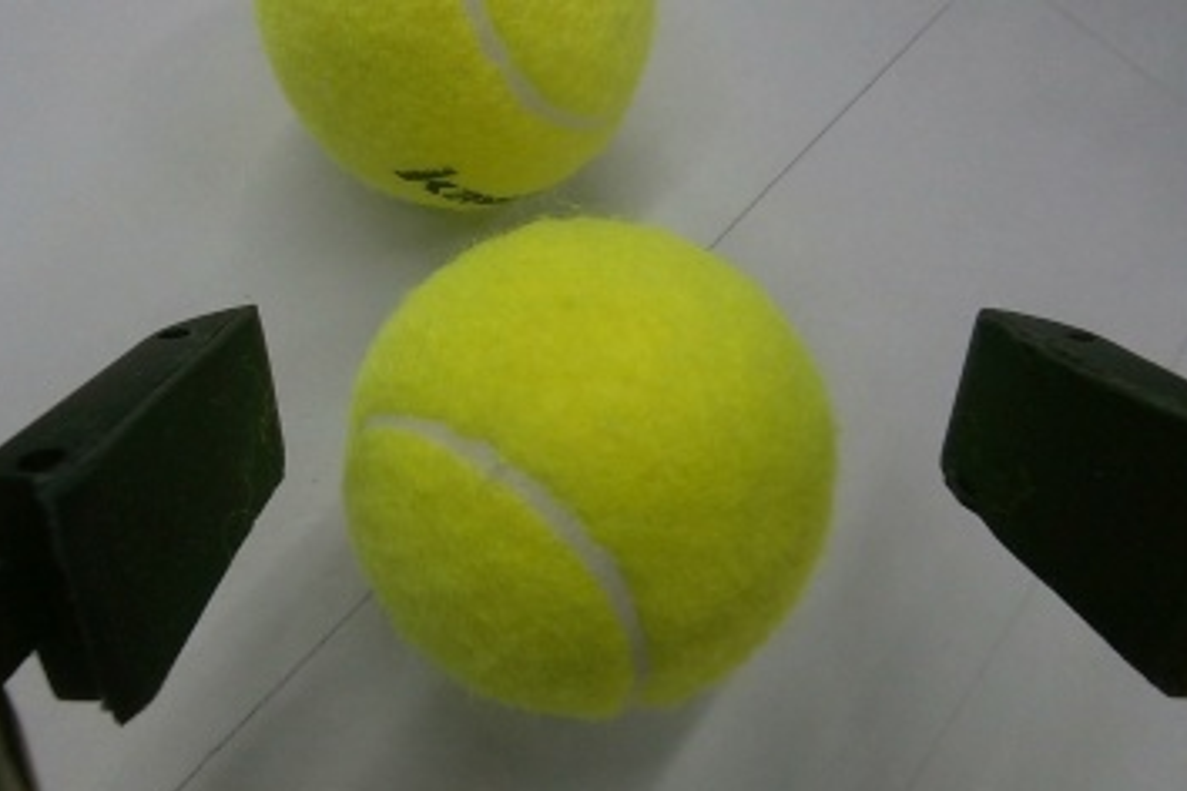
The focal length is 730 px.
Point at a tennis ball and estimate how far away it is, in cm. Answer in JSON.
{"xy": [588, 464], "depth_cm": 7.3}
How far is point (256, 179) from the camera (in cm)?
14.6
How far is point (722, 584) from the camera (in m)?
0.078
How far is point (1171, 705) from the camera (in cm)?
13.7
